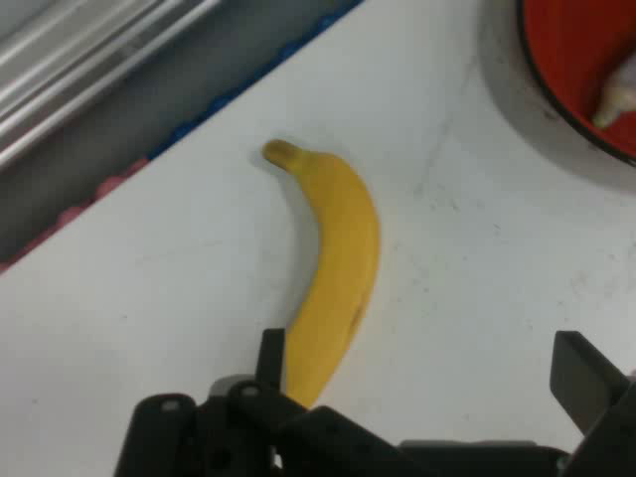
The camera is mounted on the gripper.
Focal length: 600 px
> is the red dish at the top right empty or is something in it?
it's not empty, there's something pale and greyish in it.
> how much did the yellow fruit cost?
i can't tell what it cost from a photo.
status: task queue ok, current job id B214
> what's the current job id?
the current job id is B214.
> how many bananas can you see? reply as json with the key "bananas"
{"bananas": 1}
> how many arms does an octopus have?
an octopus has eight arms.
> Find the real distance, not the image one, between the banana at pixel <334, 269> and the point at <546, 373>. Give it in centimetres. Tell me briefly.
15 cm
